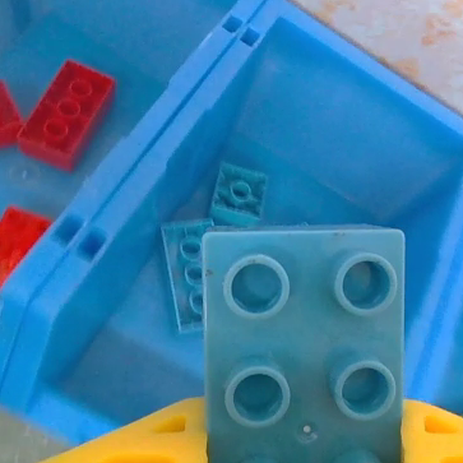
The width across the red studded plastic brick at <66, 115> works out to 4 centimetres.
